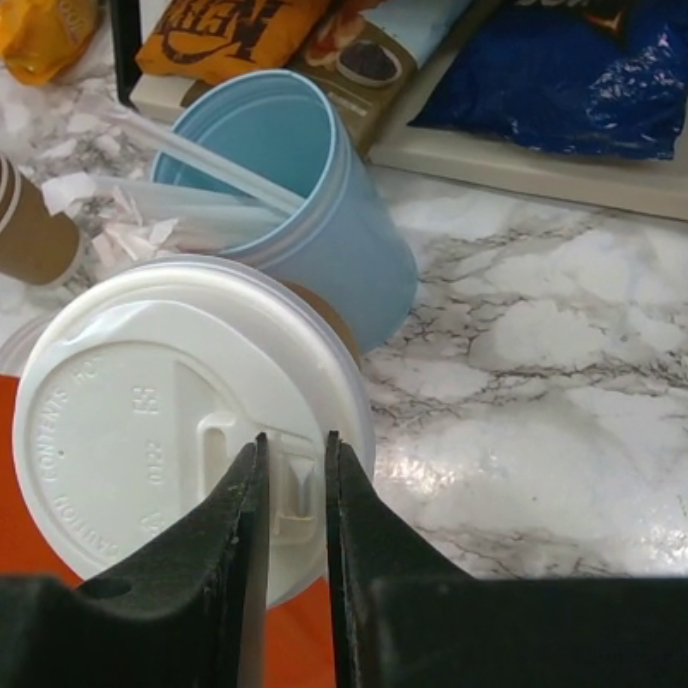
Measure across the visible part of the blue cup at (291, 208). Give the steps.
Real span: about 17.8 cm
Edges: (225, 84), (367, 349)
Apparent span = sqrt((367 - 225)^2 + (349 - 84)^2) = 301 px
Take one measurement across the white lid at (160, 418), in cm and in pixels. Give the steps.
Real span: about 8.4 cm
Edges: (17, 398), (373, 450)
Apparent span = sqrt((373 - 17)^2 + (450 - 398)^2) = 360 px
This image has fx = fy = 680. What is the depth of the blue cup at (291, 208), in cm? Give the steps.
Distance from the camera = focal length * real span / apparent span = 680 * 17.8 / 301 = 40.2 cm
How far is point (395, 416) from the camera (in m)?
0.429
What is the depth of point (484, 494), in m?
0.395
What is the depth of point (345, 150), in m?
0.329
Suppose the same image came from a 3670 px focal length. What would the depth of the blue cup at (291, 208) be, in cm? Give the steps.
Distance from the camera = focal length * real span / apparent span = 3670 * 17.8 / 301 = 217.0 cm
